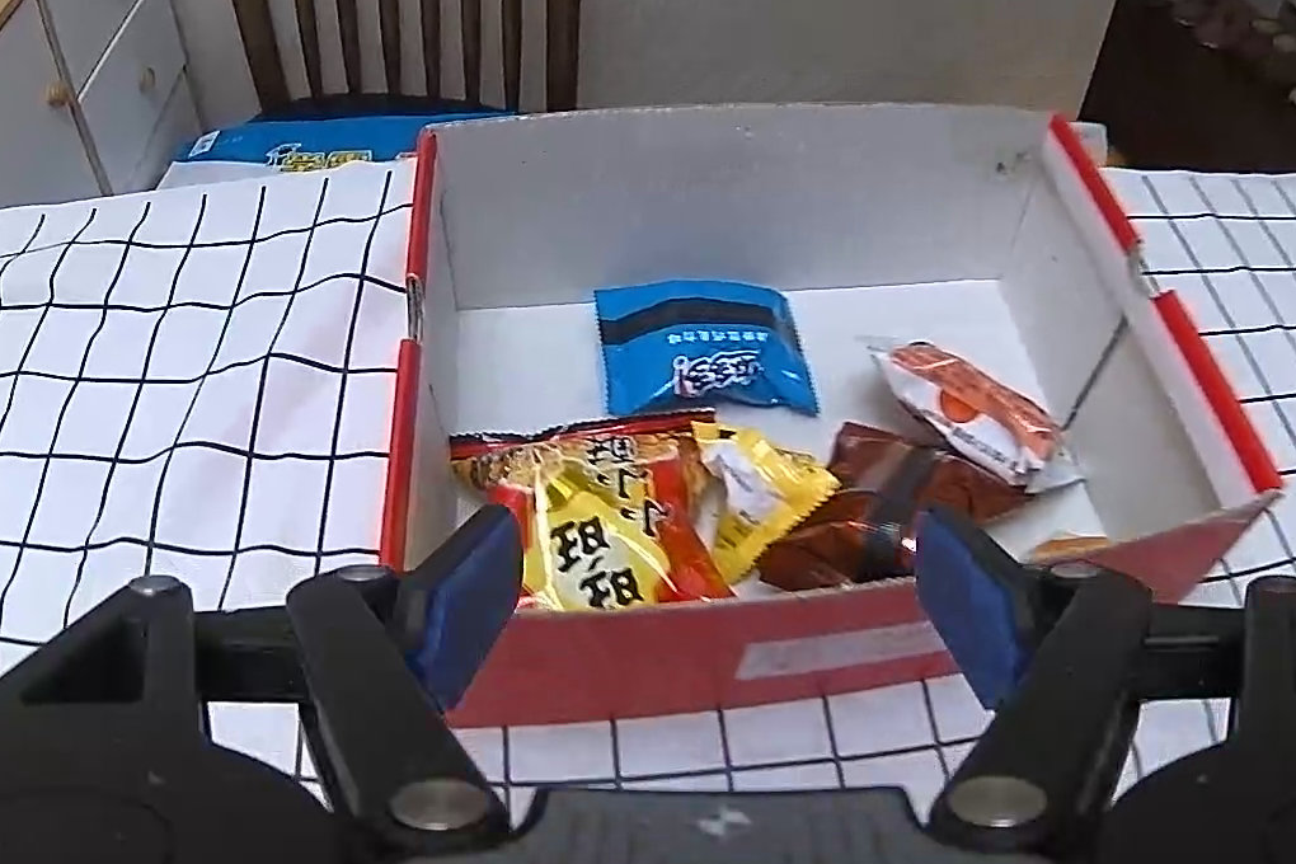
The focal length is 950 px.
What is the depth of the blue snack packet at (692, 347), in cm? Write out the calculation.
Actual size ≈ 8.6 cm
Edges: (603, 348), (800, 347)
Size in the image = √((800 − 603)² + (348 − 347)²) = 197 px
Depth = focal length × actual size / size in the image = 950 × 8.6 / 197 = 41.5 cm
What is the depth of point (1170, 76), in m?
2.17
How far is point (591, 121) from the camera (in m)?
0.38
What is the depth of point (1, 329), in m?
0.40
